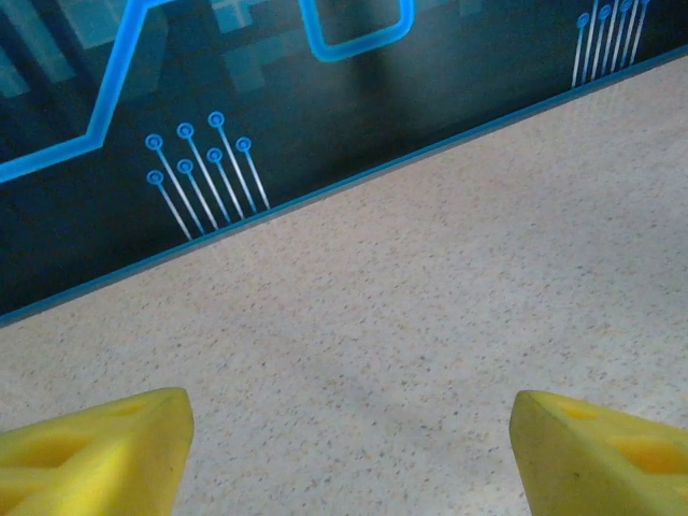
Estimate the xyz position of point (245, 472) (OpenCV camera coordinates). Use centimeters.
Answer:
(-7.2, 15.7, 30.3)

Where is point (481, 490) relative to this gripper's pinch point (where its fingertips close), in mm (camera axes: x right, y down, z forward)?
(86, 114, 171)

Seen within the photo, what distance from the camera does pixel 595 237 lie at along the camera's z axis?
39.9cm

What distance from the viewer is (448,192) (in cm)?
49.5

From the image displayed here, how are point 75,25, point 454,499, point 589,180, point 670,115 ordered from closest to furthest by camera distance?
point 454,499
point 75,25
point 589,180
point 670,115

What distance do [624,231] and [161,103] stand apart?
488mm

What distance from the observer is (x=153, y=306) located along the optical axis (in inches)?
17.88

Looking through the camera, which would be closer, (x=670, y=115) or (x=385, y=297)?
(x=385, y=297)

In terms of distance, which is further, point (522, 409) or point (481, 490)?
point (481, 490)

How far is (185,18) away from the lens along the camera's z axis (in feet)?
1.353

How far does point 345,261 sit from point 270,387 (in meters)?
0.154

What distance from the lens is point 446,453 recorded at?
0.285 m

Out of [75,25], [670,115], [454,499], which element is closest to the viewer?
[454,499]

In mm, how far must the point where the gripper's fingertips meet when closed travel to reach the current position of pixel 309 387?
263

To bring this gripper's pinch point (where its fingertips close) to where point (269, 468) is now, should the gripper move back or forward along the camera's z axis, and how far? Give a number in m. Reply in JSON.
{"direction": "forward", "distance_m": 0.209}

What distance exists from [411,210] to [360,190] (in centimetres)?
8.2

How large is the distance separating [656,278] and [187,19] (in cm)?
49.6

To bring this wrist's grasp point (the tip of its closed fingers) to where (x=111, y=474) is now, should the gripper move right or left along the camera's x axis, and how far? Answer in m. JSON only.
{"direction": "left", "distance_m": 0.038}

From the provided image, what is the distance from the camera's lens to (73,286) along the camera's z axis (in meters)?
0.531

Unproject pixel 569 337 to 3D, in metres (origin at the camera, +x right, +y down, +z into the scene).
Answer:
(0.178, 0.063, 0.329)

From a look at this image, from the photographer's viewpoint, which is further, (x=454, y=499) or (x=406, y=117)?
(x=406, y=117)

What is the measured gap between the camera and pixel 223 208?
54.4cm

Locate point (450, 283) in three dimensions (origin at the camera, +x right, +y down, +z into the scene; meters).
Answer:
(0.101, 0.024, 0.394)

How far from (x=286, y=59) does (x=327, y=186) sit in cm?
17.0

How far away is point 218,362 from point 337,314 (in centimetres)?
11.7

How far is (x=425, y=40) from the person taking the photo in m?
0.513

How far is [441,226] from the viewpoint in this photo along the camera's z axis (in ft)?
1.495
